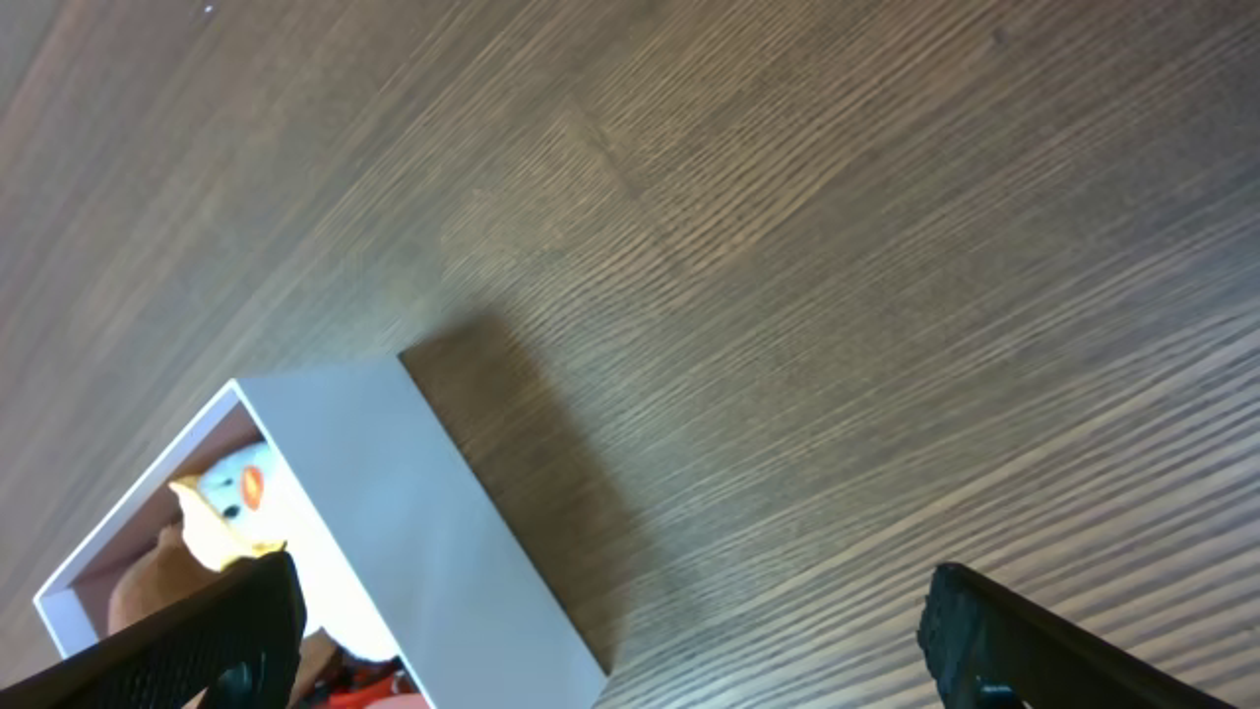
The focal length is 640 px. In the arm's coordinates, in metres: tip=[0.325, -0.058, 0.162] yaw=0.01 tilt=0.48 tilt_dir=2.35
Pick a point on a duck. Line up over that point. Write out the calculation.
Duck: at (233, 493)
Going straight down, the gripper lands at: (774, 401)
Error right in the image ≈ -0.221 m
Error up in the image ≈ -0.044 m
Image right, in the arm's axes = (cos(yaw), sin(yaw)) = (cos(0.01), sin(0.01)) = (1.000, 0.010)
Image up, in the arm's axes = (-sin(yaw), cos(yaw)) = (-0.010, 1.000)
Move = error right × image right + error up × image up = -0.221 × (1.000, 0.010) + (-0.044) × (-0.010, 1.000) = (-0.221, -0.046) m
Goal = tip + move = (0.325, -0.058) + (-0.221, -0.046) = (0.104, -0.104) m
Length of the move = √((-0.221)² + (-0.046)²) = 0.226 m
Lined up before moving (within 0.02 m)? 0.226 ≥ 0.02, so no
